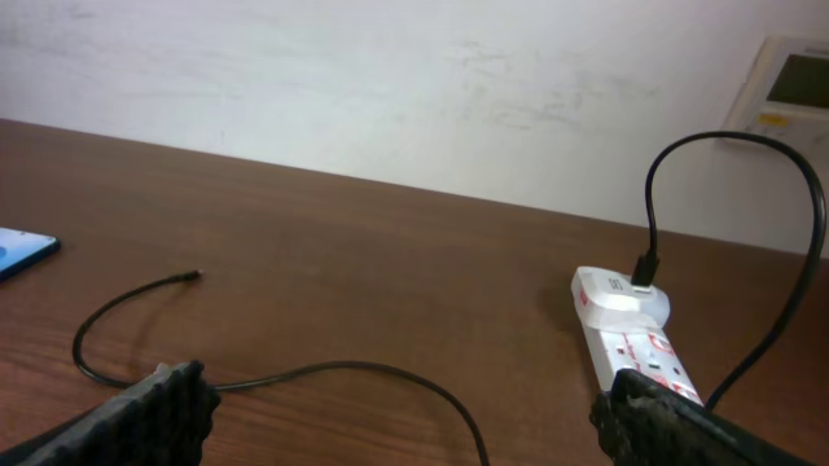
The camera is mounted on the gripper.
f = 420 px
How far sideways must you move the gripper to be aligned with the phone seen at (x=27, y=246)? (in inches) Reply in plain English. The arm's lateral step to align the jaws with the phone seen at (x=27, y=246) is 13.7 in left.
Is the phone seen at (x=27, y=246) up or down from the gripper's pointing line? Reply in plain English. In the end effector's frame, the vertical direction toward the phone seen at (x=27, y=246) is down.
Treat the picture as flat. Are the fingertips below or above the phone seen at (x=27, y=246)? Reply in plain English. In the picture, the fingertips are below the phone seen at (x=27, y=246).
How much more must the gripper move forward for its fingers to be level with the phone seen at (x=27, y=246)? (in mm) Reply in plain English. Along where the gripper points, the separation between its tips and the phone seen at (x=27, y=246) is 263 mm.
